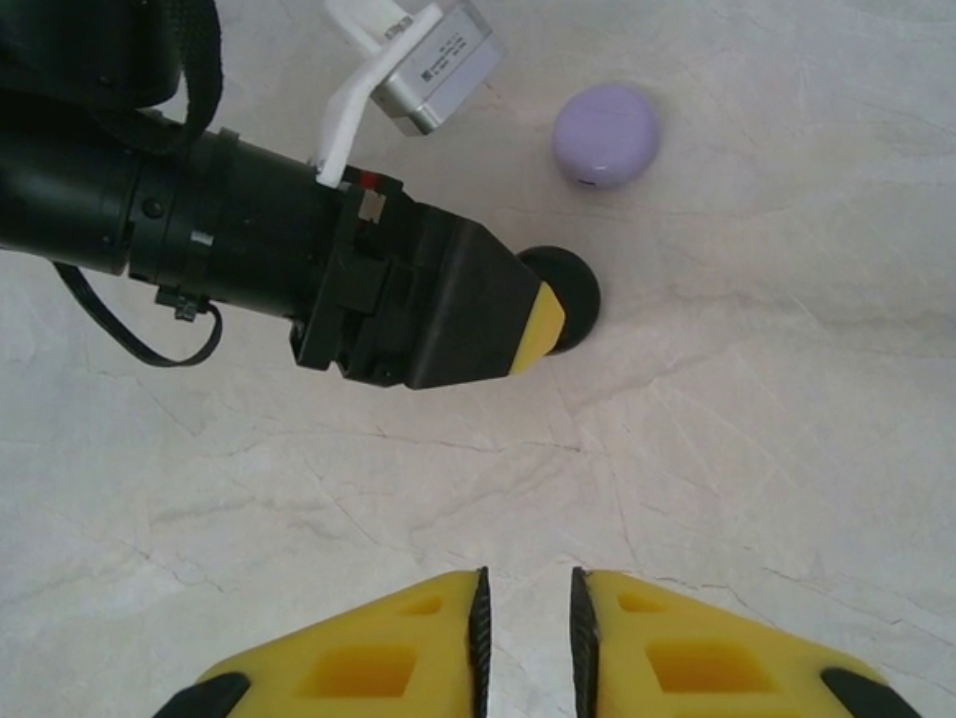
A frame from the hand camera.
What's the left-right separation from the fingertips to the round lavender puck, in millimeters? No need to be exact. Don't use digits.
thirty-seven millimetres to the right
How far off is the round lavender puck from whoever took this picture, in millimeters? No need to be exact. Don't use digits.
three hundred one millimetres
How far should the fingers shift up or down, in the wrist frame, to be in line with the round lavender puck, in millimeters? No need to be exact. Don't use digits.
thirty-three millimetres up
